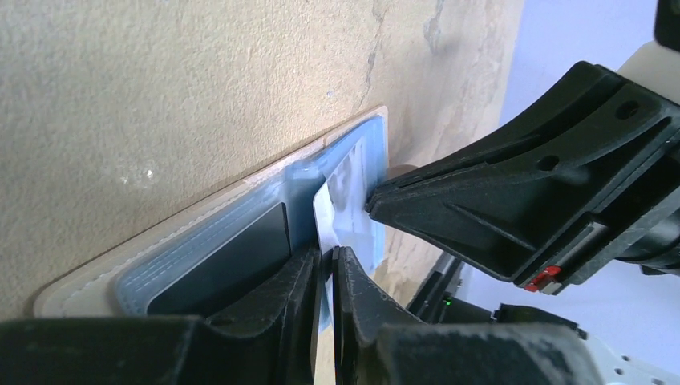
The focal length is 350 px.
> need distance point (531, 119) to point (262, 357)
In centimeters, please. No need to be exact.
Around 17 centimeters.
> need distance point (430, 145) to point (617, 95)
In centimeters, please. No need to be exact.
Around 14 centimeters.
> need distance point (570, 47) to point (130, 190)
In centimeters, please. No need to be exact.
Around 60 centimeters.
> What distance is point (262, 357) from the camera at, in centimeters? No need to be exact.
Around 5 centimeters.
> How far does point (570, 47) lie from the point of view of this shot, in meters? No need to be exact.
Around 0.50 meters.
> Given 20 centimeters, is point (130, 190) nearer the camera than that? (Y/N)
Y.
